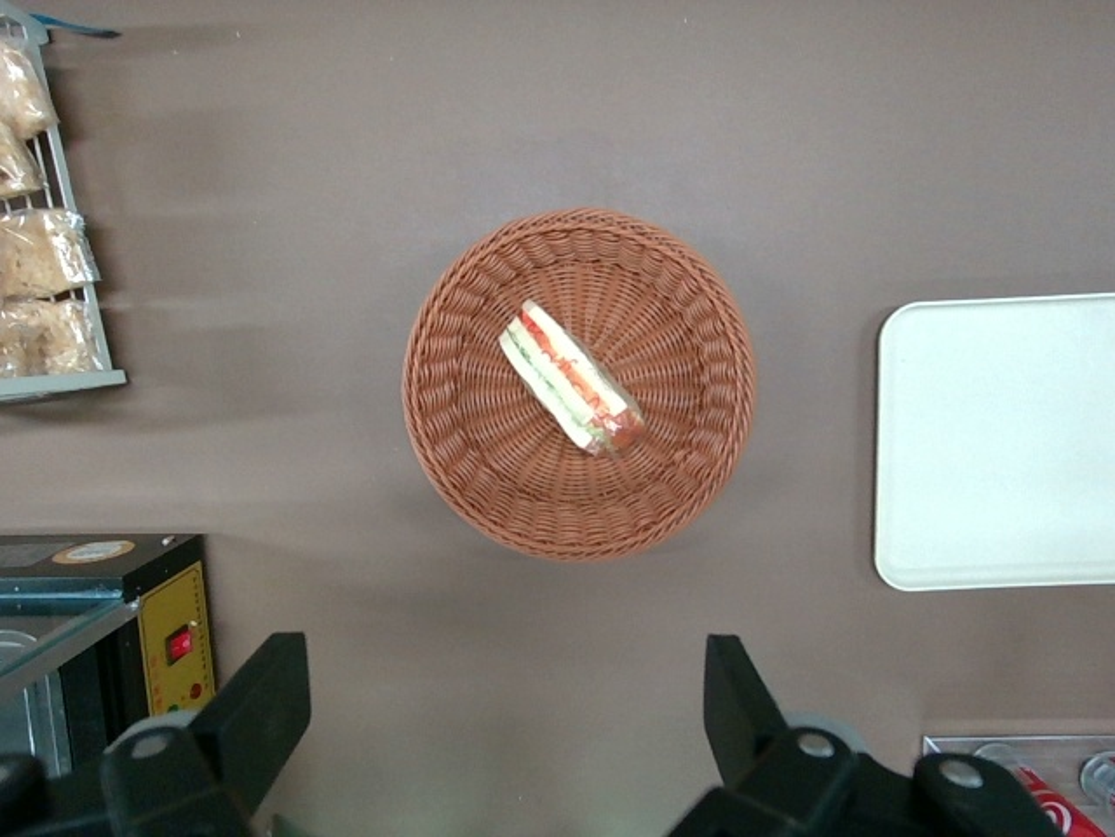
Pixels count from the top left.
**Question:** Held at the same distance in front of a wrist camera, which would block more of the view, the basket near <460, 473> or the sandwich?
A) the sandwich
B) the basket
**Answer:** B

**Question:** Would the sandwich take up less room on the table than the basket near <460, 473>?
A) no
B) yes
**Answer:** B

